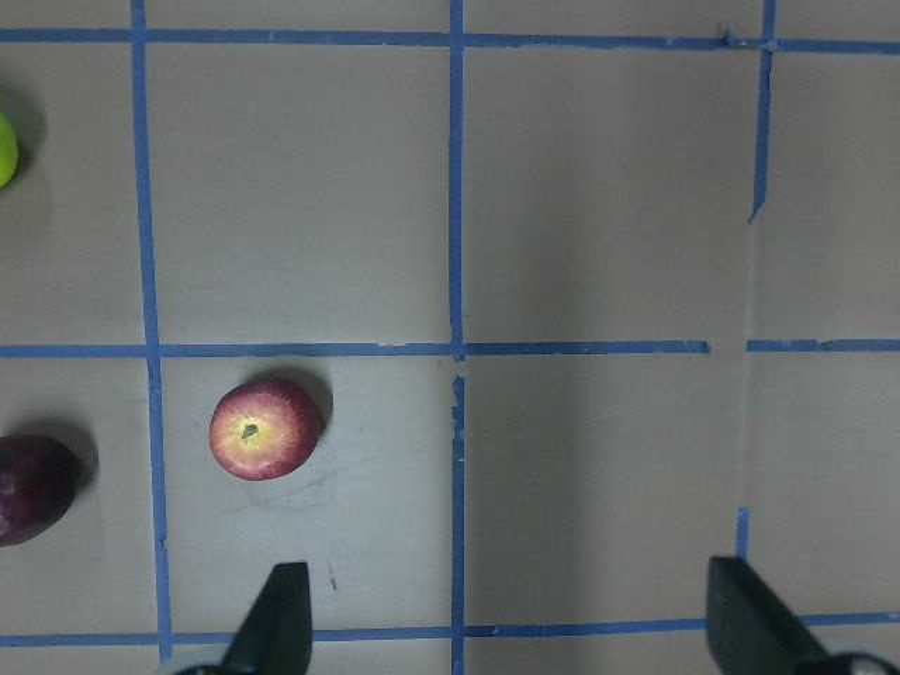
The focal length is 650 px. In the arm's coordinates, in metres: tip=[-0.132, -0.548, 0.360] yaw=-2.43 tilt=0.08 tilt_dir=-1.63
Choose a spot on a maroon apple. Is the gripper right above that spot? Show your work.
Maroon apple: at (38, 470)
Spot straight below the gripper: (448, 387)
Offset right in the picture ≈ -0.296 m
Offset up in the picture ≈ -0.046 m
Picture right, in the arm's axes = (cos(yaw), sin(yaw)) = (cos(-2.43), sin(-2.43)) = (-0.757, -0.653)
Picture up, in the arm's axes = (-sin(yaw), cos(yaw)) = (0.653, -0.757)
Move = offset right * picture right + offset up * picture up = -0.296 * (-0.757, -0.653) + (-0.046) * (0.653, -0.757) = (0.194, 0.228) m
Goal = tip + move = (-0.132, -0.548) + (0.194, 0.228) = (0.062, -0.320) m
Length of the move = sqrt(0.194^2 + 0.228^2) = 0.299 m
Lined up (within 0.02 m)? 0.299 >= 0.02, so no
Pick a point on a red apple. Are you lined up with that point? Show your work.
Red apple: at (267, 421)
Spot straight below the gripper: (448, 387)
Offset right in the picture ≈ -0.130 m
Offset up in the picture ≈ -0.012 m
Picture right, in the arm's axes = (cos(yaw), sin(yaw)) = (cos(-2.43), sin(-2.43)) = (-0.757, -0.653)
Picture up, in the arm's axes = (-sin(yaw), cos(yaw)) = (0.653, -0.757)
Move = offset right * picture right + offset up * picture up = -0.130 * (-0.757, -0.653) + (-0.012) * (0.653, -0.757) = (0.091, 0.094) m
Goal = tip + move = (-0.132, -0.548) + (0.091, 0.094) = (-0.041, -0.454) m
Length of the move = sqrt(0.091^2 + 0.094^2) = 0.131 m
Lined up (within 0.02 m)? 0.131 >= 0.02, so no
